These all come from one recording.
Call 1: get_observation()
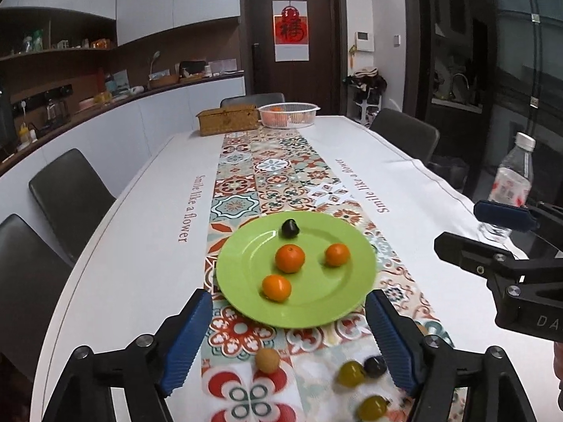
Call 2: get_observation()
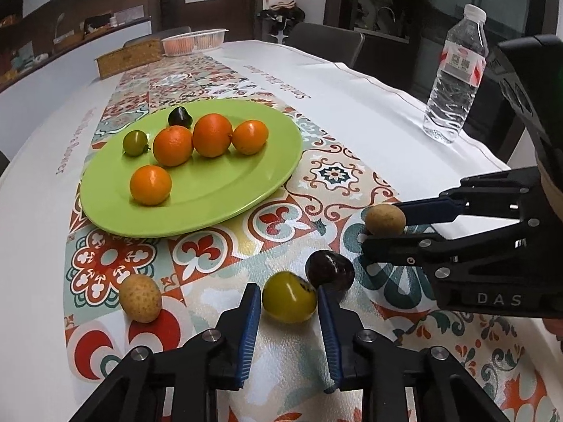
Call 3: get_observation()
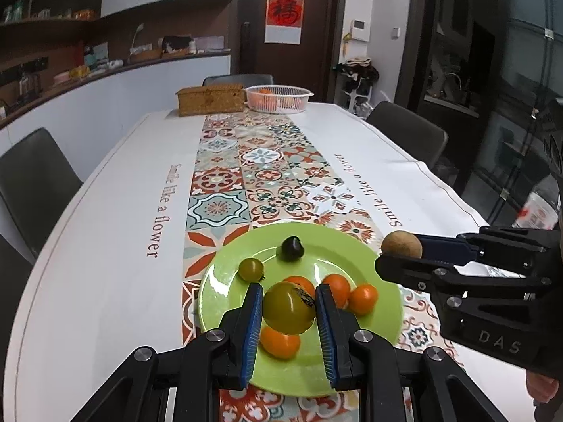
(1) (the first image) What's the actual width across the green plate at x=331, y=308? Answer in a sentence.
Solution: Width-wise, the green plate at x=331, y=308 comes in at 8.5 inches.
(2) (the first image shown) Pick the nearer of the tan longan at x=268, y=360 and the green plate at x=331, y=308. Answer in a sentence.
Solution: Of the tan longan at x=268, y=360 and the green plate at x=331, y=308, the shallower in depth is the tan longan.
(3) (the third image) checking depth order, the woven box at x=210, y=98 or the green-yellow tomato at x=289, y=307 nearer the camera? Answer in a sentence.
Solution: Between the woven box at x=210, y=98 and the green-yellow tomato at x=289, y=307, the one that comes first in depth is the green-yellow tomato.
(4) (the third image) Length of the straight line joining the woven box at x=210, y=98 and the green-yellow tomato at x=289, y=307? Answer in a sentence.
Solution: The direct distance between the woven box at x=210, y=98 and the green-yellow tomato at x=289, y=307 works out to 34.8 inches.
